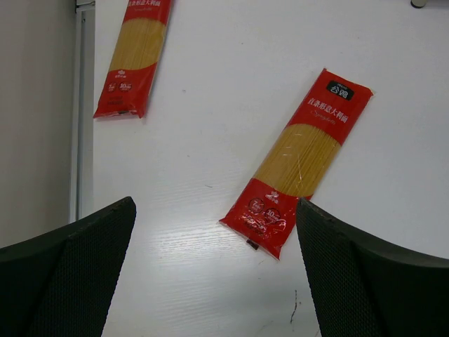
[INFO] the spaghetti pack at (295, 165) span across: 7.9 centimeters.
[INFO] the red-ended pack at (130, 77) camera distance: 42.6 centimeters.
